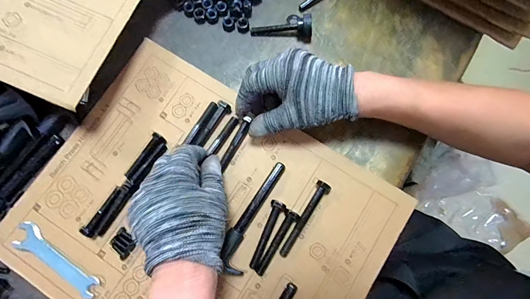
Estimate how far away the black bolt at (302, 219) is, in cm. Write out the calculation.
Opposite edges: (325, 182), (285, 257)
Physical span ≈ 9.3 cm
Span in pixels = √((325 − 285)² + (257 − 182)²) = 85 px
Focal length ≈ 300 px
Depth = focal length × physical span ÷ span in pixels = 300 × 9.3 ÷ 85 = 32.8 cm
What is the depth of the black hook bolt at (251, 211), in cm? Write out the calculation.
Opposite edges: (278, 162), (233, 274)
Physical span ≈ 13.4 cm
Span in pixels = √((278 − 233)² + (274 − 162)²) = 121 px
Depth = focal length × physical span ÷ span in pixels = 300 × 13.4 ÷ 121 = 33.2 cm
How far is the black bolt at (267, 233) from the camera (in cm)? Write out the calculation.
Opposite edges: (277, 200), (253, 269)
Physical span ≈ 7.9 cm
Span in pixels = √((277 − 253)² + (269 − 200)²) = 73 px
Depth = focal length × physical span ÷ span in pixels = 300 × 7.9 ÷ 73 = 32.5 cm
